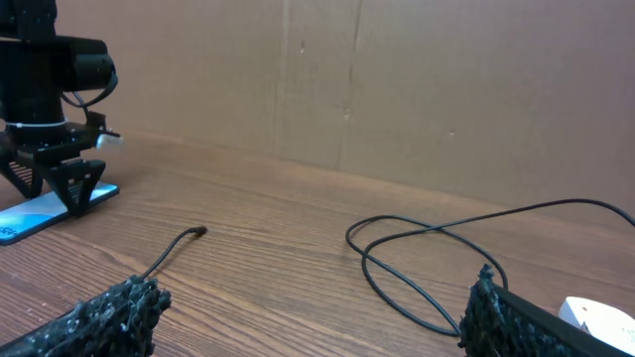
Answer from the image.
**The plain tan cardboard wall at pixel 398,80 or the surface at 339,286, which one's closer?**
The nearer one is the surface at 339,286.

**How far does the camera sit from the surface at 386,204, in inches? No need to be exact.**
Looks like 21 inches.

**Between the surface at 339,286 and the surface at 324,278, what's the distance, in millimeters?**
20 millimeters or so.

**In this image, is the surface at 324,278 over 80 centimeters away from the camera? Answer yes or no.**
No.

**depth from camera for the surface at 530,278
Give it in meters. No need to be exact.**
It's roughly 0.40 meters from the lens.

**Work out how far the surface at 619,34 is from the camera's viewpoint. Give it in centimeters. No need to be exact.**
Approximately 45 centimeters.

